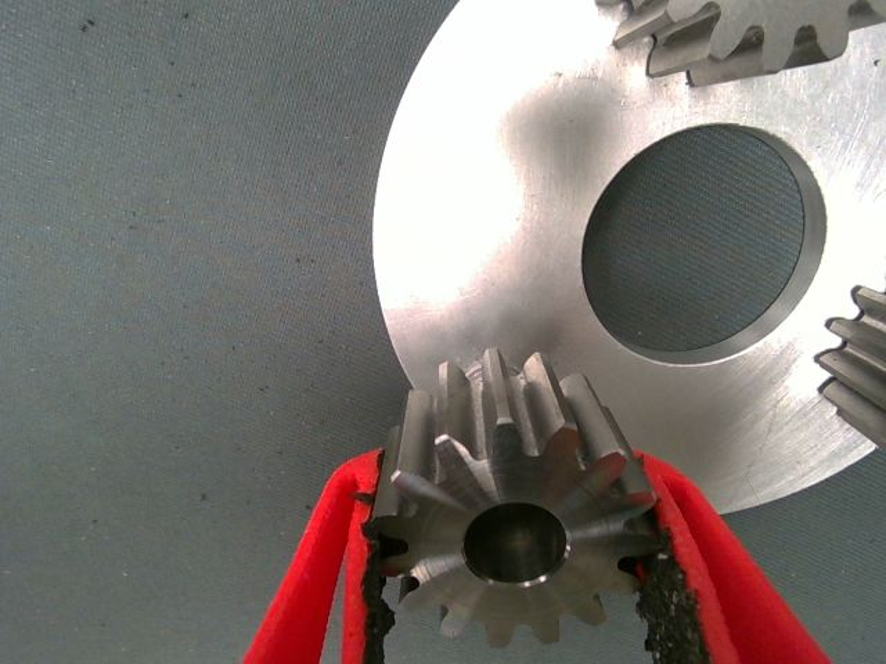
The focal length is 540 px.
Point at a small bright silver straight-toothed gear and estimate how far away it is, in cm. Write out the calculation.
Pixel: (515, 497)
Edge pixels: (376, 506), (649, 487)
Size in pixels = √((649 − 376)² + (506 − 487)²) = 274 px
True size ≈ 3.9 cm
Distance = focal length × true size ÷ size in pixels = 540 × 3.9 ÷ 274 = 7.7 cm
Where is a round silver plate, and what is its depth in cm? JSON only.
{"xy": [523, 111], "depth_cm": 10.3}
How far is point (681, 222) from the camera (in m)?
0.118
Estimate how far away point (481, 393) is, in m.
0.084
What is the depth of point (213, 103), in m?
0.109
